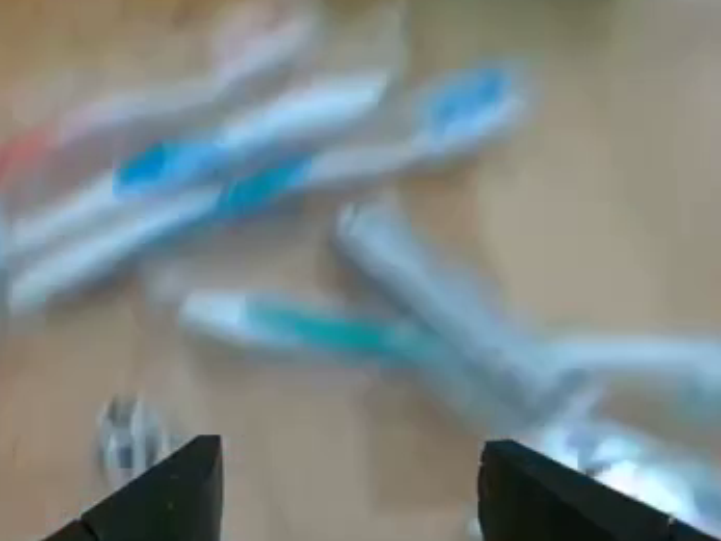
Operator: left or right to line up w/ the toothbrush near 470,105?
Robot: It's right for the toothbrush near 470,105.
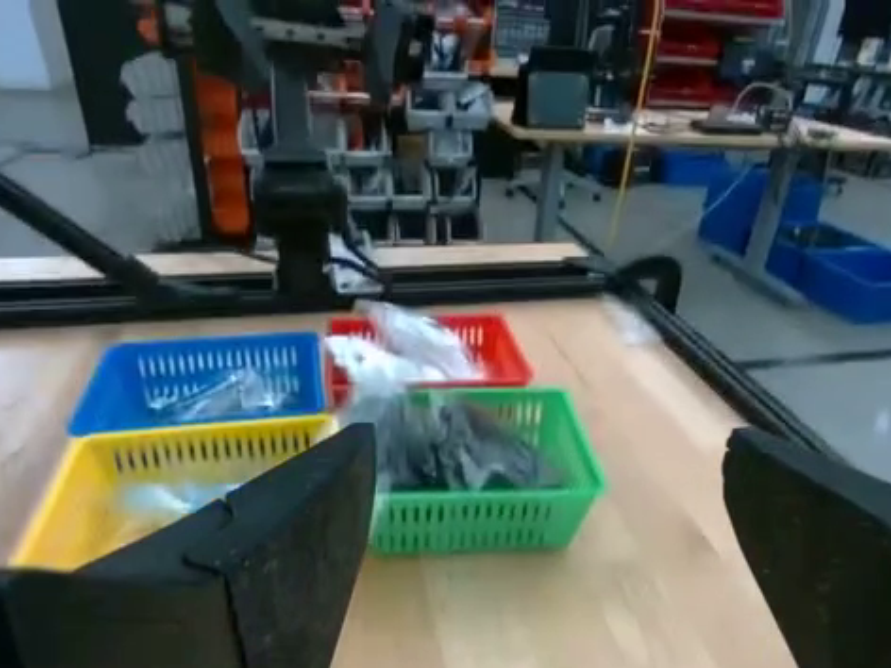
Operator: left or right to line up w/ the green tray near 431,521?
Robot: It's left for the green tray near 431,521.
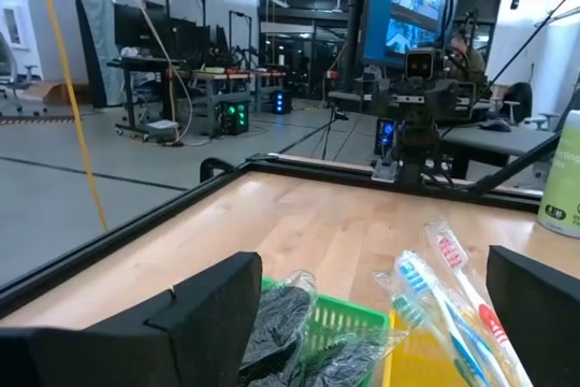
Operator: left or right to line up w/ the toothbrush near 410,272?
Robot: It's right for the toothbrush near 410,272.
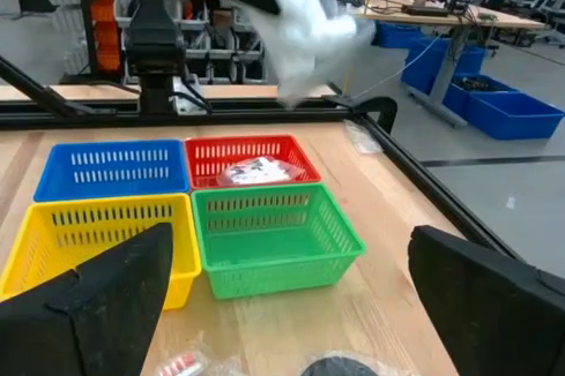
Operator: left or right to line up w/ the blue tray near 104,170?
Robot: It's left for the blue tray near 104,170.
